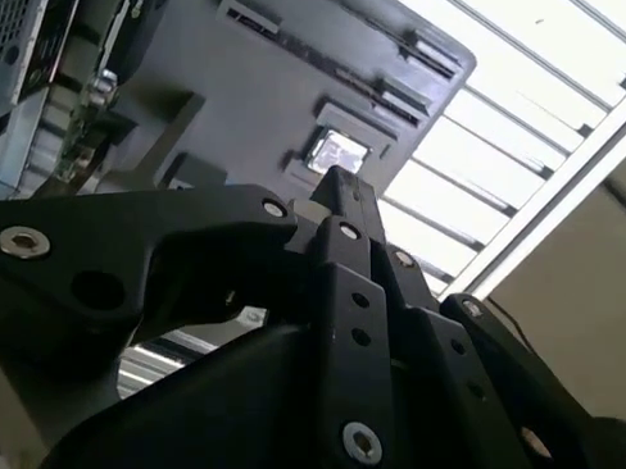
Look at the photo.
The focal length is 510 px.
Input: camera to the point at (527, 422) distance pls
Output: Approximately 4 inches
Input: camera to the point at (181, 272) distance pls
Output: Approximately 4 inches
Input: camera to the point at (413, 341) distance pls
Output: Approximately 4 inches
